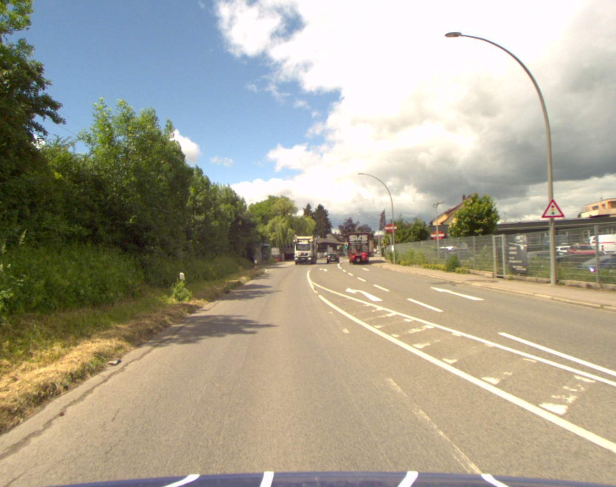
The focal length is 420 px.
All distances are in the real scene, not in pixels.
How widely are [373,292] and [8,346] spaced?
13.2m

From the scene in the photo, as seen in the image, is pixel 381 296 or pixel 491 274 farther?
pixel 491 274

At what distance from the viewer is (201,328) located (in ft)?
31.7

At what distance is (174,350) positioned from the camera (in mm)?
7380

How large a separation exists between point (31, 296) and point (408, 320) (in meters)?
8.03

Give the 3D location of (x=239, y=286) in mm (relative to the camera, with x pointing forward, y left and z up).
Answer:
(21057, 3568, -2193)

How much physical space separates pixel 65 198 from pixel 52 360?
24.6 ft

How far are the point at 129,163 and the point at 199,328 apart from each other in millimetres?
9942

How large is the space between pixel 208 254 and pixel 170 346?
1985 centimetres

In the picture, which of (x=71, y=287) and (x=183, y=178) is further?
(x=183, y=178)

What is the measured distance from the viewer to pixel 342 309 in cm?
1223

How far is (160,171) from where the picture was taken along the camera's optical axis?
56.0 ft

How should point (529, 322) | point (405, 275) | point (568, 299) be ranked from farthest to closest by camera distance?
point (405, 275) → point (568, 299) → point (529, 322)

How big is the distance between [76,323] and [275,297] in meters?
8.72

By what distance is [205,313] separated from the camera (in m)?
12.2

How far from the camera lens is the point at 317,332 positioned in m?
8.92

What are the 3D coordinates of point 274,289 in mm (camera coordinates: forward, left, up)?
(19576, 1659, -2161)

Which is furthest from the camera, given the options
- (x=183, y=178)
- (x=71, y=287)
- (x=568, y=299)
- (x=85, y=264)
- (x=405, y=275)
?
(x=405, y=275)

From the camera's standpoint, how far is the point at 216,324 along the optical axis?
10.1 metres

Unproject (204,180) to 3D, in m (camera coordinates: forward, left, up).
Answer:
(26.35, 6.65, 3.92)

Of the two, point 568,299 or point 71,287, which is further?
point 568,299

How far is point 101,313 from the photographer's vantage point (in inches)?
383

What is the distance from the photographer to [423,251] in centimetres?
3582
